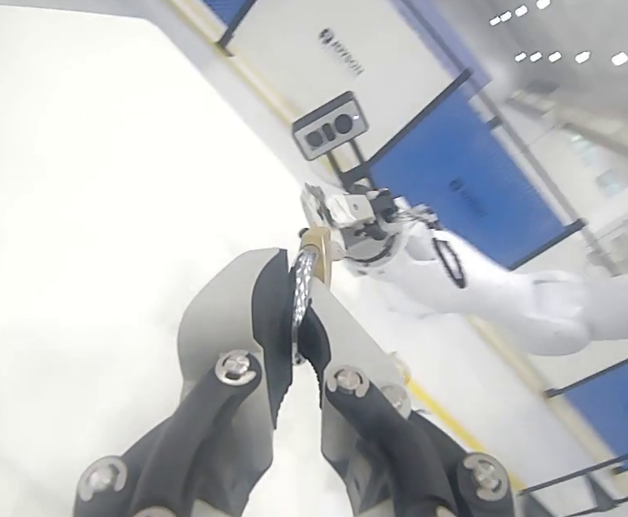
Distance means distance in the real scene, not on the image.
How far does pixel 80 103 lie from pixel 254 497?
44.2 centimetres

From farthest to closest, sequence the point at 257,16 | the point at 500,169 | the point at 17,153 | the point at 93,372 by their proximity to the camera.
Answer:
1. the point at 500,169
2. the point at 257,16
3. the point at 17,153
4. the point at 93,372

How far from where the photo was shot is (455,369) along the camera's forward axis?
2508mm

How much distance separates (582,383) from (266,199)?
3873mm

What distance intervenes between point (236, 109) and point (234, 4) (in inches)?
28.44

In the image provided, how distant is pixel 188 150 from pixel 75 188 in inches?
8.48

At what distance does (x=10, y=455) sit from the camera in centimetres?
20.0

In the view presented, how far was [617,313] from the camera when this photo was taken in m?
0.505

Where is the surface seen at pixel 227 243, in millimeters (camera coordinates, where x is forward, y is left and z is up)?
(482, 108, 18)

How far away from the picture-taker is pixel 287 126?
10.203 feet

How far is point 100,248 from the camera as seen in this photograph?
332 millimetres

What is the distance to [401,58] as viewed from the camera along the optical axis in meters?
2.751

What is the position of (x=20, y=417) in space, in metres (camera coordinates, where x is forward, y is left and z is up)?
(0.215, 0.175, -0.095)

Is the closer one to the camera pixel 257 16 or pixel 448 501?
pixel 448 501

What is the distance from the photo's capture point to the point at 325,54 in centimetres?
281.1

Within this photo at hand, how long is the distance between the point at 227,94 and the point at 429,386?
2.283 meters

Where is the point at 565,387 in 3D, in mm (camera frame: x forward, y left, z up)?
(3444, -2302, -1176)

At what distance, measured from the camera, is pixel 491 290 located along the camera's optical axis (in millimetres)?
520

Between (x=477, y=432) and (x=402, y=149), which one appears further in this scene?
(x=402, y=149)

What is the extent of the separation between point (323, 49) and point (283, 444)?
2.937m

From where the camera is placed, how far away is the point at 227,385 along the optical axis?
8.2 centimetres

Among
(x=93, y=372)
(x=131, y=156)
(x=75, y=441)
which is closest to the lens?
(x=75, y=441)

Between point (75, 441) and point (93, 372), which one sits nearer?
point (75, 441)
